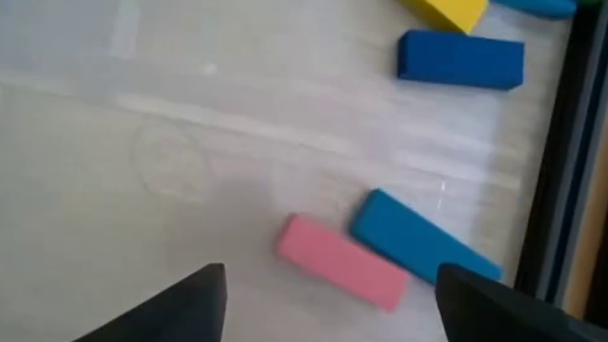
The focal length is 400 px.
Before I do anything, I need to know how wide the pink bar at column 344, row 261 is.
26 millimeters

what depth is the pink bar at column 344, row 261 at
221 millimeters

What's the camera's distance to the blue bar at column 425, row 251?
225 millimeters

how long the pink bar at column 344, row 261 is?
78 millimeters

